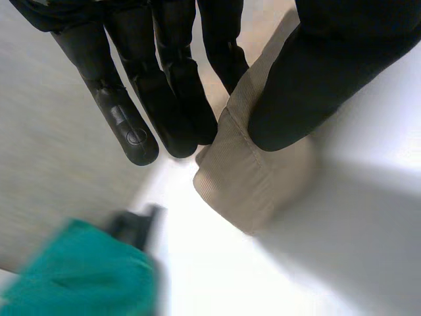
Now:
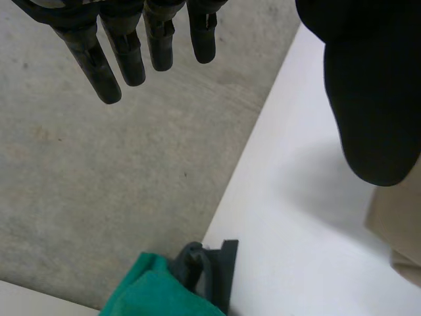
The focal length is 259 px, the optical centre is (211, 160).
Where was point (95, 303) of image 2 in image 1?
[13, 267]
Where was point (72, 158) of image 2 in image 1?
[4, 119]
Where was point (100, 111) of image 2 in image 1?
[42, 78]
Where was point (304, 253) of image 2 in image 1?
[208, 208]
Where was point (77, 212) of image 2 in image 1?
[5, 175]
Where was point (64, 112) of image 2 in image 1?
[0, 71]
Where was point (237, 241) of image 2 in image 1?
[162, 207]
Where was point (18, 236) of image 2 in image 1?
out of view
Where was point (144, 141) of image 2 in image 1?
[85, 114]
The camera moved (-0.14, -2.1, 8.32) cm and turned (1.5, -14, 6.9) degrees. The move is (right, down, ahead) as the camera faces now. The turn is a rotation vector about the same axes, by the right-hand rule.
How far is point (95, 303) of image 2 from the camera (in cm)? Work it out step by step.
Same point in image 1: (13, 267)
Lens distortion: small
Without the rotation = (13, 267) rotated by (-1.5, 14, -6.9) degrees = (109, 277)
Parallax in y = 277 - 303 = -26 px
Pixels from centre = 277 - 160 = 117 px
Depth = (focal length × move down - pixels from centre × move ahead) / parallax = (259 × (-2.1) - 117 × 8.32) / (-26) = (-543.9 - 973.44) / (-26) = -1517.34 / (-26) = 58.4 cm
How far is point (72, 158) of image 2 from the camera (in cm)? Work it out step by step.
Same point in image 1: (4, 119)
Lens distortion: small
Without the rotation = (4, 119) rotated by (-1.5, 14, -6.9) degrees = (90, 149)
Parallax in x = 90 - 72 = 18 px
Pixels from centre = 90 - 211 = -121 px
Depth = (focal length × move right - pixels from centre × move ahead) / parallax = (259 × (-0.14) - (-121) × 8.32) / 18 = (-36.26 - (-1006.72)) / 18 = 970.46 / 18 = 53.9 cm
